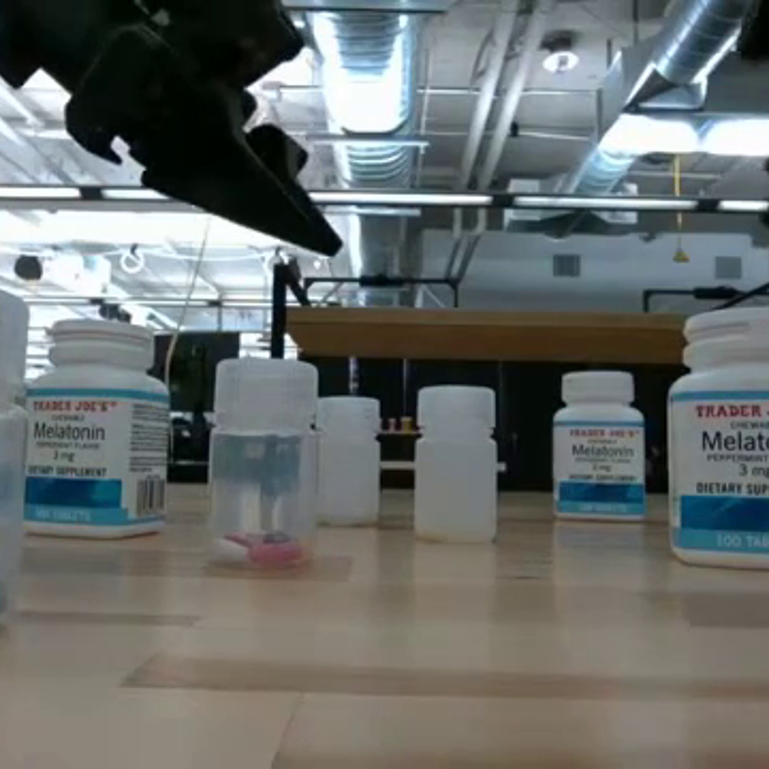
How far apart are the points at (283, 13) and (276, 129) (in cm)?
8.5
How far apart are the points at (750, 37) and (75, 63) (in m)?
0.367
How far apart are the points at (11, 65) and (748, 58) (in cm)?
41.7
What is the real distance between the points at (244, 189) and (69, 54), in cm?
12.5
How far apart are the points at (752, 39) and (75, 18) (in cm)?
36.7
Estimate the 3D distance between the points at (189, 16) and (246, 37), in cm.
3.0
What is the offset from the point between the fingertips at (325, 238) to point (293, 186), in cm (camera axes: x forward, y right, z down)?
3.0, -2.1, -3.5
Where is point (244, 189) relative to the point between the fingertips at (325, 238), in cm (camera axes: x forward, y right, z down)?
-3.1, -3.7, -1.7
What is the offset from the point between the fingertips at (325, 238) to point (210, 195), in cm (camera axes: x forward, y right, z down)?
-3.1, -5.3, -1.4
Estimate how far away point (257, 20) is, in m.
0.343
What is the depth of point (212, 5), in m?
0.346
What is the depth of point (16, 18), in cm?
36.9
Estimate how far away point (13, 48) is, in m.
0.381
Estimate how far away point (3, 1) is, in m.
0.387
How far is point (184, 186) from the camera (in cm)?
33.3
